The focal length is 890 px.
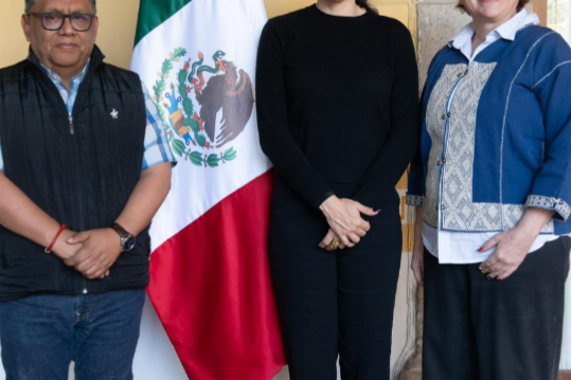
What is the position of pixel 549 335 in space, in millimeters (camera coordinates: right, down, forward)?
(631, 346, 2117)

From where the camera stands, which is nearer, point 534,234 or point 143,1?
point 534,234

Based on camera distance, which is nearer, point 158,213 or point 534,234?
point 534,234

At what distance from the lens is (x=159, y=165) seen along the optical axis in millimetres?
2321

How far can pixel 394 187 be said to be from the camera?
89.4 inches

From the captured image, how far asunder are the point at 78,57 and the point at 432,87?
34.9 inches

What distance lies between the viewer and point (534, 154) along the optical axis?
206cm

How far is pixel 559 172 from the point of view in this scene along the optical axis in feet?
6.56

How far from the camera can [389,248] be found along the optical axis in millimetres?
2249

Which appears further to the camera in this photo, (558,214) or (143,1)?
(143,1)

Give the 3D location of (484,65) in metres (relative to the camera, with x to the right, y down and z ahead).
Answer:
(0.48, -0.30, 2.10)

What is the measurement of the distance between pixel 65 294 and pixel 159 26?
77cm

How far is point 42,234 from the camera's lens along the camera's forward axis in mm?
2143

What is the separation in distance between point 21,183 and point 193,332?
674mm

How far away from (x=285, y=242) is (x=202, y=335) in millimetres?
451

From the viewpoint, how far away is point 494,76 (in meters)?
2.07

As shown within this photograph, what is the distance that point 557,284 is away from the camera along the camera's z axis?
6.92 ft

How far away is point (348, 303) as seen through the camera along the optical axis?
88.8 inches

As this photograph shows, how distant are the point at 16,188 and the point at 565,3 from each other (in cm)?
194

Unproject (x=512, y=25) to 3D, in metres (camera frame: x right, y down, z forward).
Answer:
(0.54, -0.39, 2.10)

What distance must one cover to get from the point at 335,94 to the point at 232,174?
0.41m
